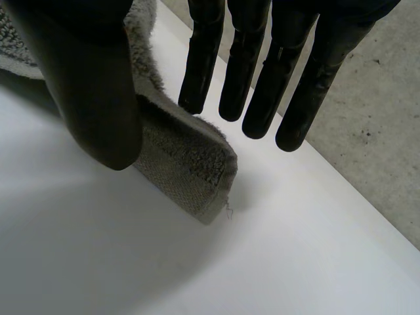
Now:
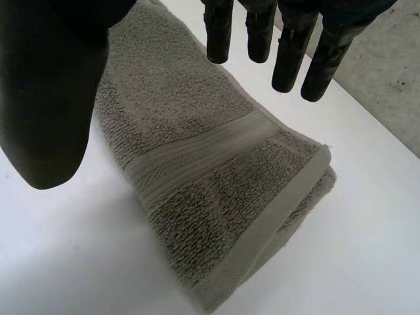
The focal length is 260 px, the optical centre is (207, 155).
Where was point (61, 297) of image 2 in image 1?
out of view
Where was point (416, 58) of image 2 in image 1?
[380, 107]
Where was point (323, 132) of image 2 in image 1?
[284, 183]
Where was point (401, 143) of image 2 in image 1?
[370, 205]
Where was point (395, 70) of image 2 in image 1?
[359, 119]
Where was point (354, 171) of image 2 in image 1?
[327, 240]
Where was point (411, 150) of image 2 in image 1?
[382, 214]
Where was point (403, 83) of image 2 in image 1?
[368, 134]
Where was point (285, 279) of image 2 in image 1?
out of view
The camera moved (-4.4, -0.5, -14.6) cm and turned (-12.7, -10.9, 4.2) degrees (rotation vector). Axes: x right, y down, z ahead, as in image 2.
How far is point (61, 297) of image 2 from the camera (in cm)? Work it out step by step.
Match in image 1: out of view, so can't triangulate
Depth ~ 21.8 cm
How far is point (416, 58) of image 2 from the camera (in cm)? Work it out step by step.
Match in image 1: (380, 107)
Lens distortion: small
Without the rotation = (380, 107) rotated by (12.7, 10.9, -4.2) degrees = (475, 10)
Shift in x = 475 - 416 = 59 px
Pixels from centre = 475 - 207 = 268 px
Depth = (focal length * move right - pixels from centre * move ahead) / shift = (260 * (-4.4) - 268 * (-14.6)) / 59 = (-1144 - (-3912.8)) / 59 = 2768.8 / 59 = 46.9 cm
